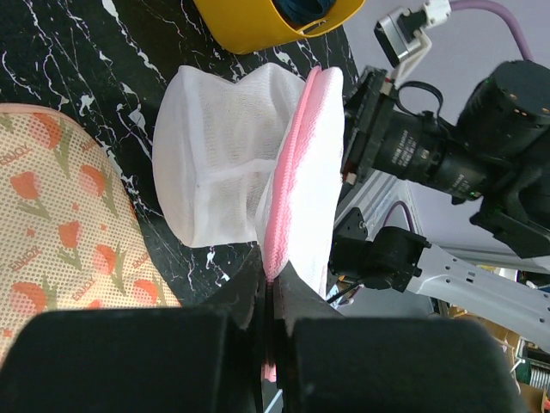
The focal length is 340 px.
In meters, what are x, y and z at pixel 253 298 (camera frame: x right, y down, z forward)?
(-0.006, 0.023, 0.086)

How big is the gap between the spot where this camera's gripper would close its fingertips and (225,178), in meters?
0.079

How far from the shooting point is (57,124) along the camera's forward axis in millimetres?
268

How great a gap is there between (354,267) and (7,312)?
1.386 ft

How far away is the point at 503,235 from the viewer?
28.8 cm

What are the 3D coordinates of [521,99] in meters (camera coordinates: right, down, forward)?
(0.166, -0.075, 0.225)

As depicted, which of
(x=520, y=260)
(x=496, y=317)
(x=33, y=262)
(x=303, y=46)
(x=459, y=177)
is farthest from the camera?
(x=520, y=260)

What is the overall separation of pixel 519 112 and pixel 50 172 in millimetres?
350

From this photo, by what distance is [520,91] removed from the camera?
22.7 cm

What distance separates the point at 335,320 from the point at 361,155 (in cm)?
26.3

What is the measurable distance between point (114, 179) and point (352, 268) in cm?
36.4

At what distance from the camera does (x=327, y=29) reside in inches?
14.50

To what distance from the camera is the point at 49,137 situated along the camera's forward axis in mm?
264

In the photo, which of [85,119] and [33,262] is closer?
[33,262]

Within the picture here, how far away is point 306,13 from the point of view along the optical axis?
0.415 m

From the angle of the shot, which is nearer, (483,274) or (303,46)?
(483,274)

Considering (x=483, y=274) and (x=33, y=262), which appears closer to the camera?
(x=33, y=262)

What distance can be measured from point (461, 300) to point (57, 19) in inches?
21.27

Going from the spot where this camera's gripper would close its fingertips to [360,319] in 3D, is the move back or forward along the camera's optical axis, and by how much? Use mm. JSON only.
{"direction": "back", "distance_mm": 115}

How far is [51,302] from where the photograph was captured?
26.6 cm

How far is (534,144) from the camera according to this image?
0.805 feet

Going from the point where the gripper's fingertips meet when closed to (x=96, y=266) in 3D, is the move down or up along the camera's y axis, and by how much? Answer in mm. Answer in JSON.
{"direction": "down", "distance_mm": 31}

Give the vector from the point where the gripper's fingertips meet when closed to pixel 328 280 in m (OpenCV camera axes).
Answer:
(0.090, 0.099, 0.416)

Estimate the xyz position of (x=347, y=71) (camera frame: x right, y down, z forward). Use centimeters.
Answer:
(12.7, -24.6, 59.5)

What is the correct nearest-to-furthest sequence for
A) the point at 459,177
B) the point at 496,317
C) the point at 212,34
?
the point at 459,177, the point at 212,34, the point at 496,317

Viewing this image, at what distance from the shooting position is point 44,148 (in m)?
0.261

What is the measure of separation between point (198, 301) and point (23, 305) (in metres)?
0.180
